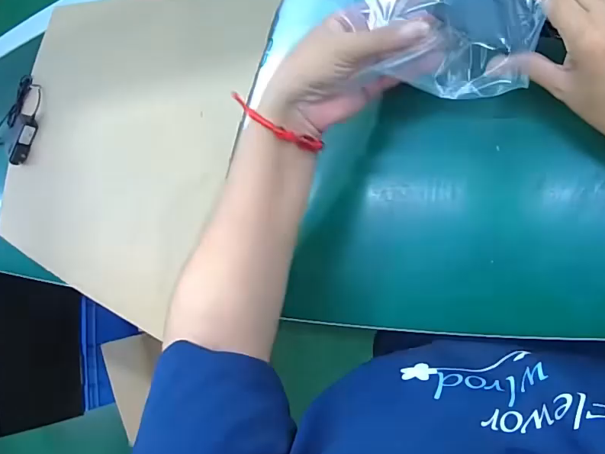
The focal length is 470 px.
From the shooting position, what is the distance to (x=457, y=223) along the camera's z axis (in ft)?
1.142

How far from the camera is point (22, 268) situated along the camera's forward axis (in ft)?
2.098

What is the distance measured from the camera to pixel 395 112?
385mm

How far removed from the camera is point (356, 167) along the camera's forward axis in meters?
0.397

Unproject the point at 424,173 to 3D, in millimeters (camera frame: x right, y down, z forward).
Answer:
(98, -44, 368)

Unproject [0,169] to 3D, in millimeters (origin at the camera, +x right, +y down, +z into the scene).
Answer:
(-537, -99, 698)

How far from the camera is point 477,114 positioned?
354mm

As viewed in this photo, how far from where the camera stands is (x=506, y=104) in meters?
0.344

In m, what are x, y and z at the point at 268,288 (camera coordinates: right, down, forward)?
(-0.025, 0.045, 0.346)

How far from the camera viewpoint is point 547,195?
1.044 feet

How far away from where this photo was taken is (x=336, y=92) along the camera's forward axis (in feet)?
1.050

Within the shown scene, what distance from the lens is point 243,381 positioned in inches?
11.52
